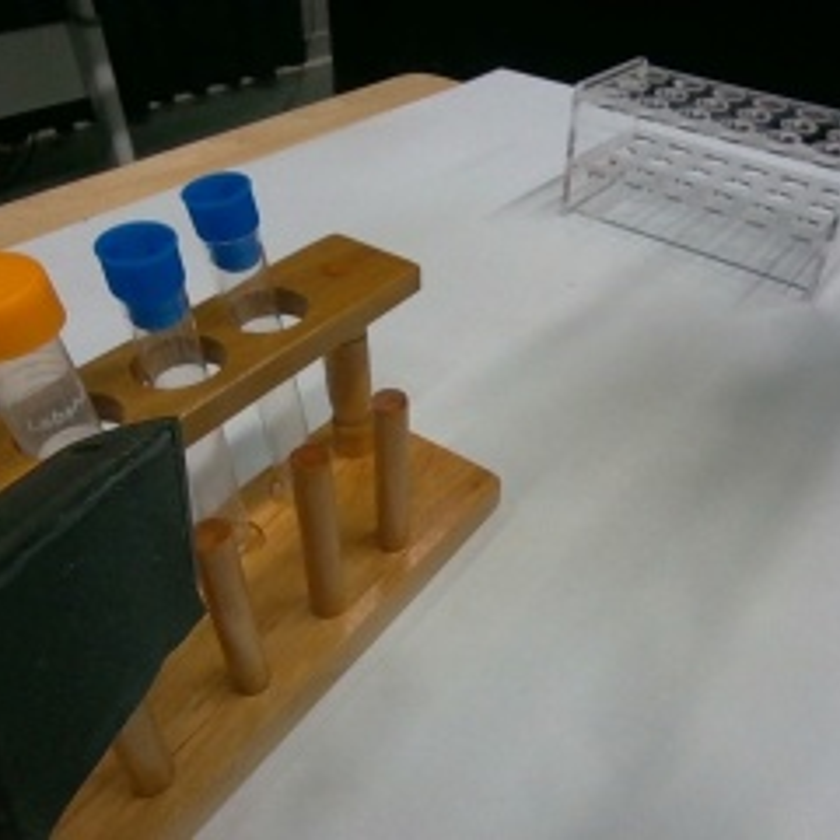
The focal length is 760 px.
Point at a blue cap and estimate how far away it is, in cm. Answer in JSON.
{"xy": [138, 250], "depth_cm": 15.5}
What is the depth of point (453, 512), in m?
0.247
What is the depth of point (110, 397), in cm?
17.3
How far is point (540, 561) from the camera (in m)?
0.252
